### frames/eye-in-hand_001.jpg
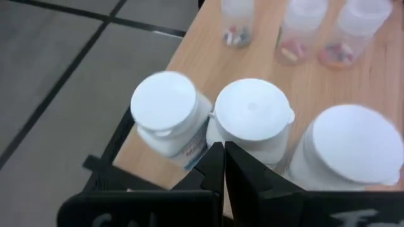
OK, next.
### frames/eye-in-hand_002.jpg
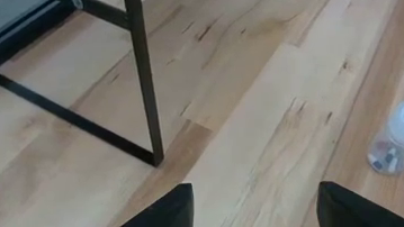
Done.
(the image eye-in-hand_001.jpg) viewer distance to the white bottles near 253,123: 100 mm
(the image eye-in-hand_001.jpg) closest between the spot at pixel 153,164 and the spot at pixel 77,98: the spot at pixel 153,164
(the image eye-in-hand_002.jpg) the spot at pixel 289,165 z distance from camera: 309 mm
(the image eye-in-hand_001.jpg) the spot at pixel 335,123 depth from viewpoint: 95 mm
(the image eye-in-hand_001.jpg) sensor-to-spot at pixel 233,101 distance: 106 mm
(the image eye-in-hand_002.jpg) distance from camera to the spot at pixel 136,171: 305 mm
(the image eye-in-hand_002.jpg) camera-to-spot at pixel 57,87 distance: 365 mm
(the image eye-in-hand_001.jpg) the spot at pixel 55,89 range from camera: 1477 mm
